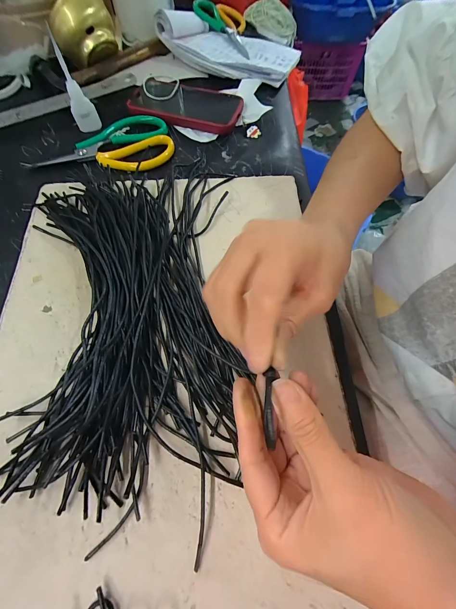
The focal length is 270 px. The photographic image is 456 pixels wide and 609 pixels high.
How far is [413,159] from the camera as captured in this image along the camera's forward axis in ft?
0.795

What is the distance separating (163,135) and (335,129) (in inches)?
70.60

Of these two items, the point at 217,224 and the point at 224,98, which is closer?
the point at 217,224

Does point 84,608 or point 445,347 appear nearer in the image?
point 84,608

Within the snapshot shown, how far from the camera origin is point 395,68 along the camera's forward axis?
9.25 inches

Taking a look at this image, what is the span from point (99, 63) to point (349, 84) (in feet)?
7.156

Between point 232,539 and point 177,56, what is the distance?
2.148 feet

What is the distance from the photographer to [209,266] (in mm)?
270

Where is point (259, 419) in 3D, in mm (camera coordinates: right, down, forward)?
(17, 62, 144)

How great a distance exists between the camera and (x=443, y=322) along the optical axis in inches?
8.56

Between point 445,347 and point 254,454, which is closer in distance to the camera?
point 254,454

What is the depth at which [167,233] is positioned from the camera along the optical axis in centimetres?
27.6

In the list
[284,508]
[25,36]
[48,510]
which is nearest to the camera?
[284,508]

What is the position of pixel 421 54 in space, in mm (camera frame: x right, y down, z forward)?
(154, -198, 212)

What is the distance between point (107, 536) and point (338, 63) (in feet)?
8.318

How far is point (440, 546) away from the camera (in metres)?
0.107

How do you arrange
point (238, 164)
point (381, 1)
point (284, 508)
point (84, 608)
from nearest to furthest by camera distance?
point (284, 508), point (84, 608), point (238, 164), point (381, 1)

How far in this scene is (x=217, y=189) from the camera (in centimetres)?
31.2

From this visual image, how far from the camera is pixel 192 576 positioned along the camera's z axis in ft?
0.562

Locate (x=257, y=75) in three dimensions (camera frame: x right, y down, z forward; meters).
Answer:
(0.048, -0.374, 0.437)

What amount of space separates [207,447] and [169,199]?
9.99 inches

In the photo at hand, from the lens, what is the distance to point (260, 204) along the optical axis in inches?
12.07

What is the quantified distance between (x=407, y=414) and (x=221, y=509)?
230mm
